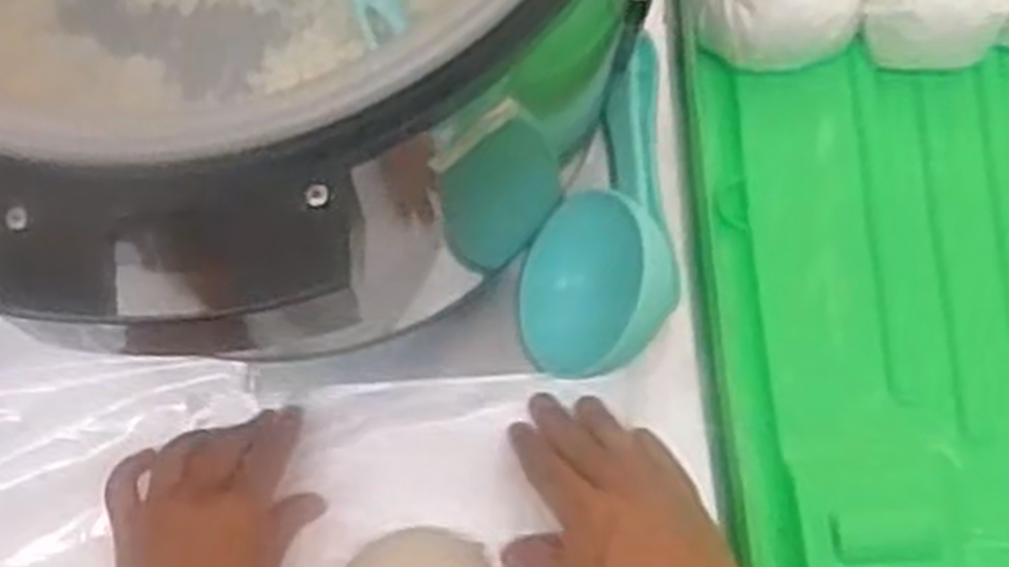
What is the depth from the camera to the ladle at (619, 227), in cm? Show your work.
Opposite edges: (657, 45), (516, 326)
Real size parallel to the image plane ~ 16.7 cm
Size in the image = sqrt((657 - 516)**2 + (326 - 45)**2) = 314 px
Focal length ~ 1270 px
Depth = focal length * real size / size in the image = 1270 * 16.7 / 314 = 67.5 cm
